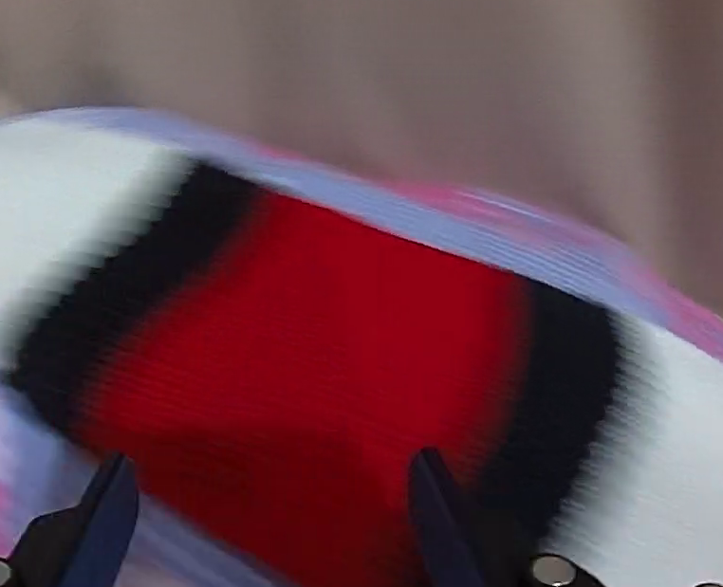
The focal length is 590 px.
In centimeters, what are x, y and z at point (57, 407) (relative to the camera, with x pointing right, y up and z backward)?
(-9.1, -3.5, -16.0)

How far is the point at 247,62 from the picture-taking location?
0.301 metres

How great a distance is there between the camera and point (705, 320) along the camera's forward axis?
288mm

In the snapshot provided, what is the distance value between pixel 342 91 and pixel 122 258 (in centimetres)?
16.4

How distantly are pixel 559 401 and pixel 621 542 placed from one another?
5.0cm

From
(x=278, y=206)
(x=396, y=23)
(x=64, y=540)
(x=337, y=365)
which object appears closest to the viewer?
(x=64, y=540)

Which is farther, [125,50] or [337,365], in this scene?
[125,50]

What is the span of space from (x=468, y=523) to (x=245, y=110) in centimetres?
28.3

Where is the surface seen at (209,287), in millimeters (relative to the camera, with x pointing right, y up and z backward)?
(-50, 2, -190)

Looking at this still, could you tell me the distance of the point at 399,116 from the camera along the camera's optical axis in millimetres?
306

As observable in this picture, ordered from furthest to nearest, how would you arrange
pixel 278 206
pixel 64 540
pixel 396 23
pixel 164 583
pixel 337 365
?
1. pixel 396 23
2. pixel 278 206
3. pixel 337 365
4. pixel 164 583
5. pixel 64 540

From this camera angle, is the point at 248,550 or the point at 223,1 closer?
the point at 248,550

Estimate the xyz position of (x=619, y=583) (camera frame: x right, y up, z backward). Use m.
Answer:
(0.076, -0.080, -0.142)

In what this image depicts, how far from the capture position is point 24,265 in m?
0.187

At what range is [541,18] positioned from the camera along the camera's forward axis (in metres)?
0.249

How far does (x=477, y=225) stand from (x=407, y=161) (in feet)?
0.196

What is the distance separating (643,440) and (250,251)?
149 millimetres

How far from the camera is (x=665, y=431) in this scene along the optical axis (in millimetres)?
178

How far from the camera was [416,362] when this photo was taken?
18.3cm

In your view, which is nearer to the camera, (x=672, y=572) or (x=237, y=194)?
(x=672, y=572)

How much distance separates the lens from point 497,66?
273 millimetres

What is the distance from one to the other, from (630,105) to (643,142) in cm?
2.2

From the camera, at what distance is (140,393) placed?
16.4cm
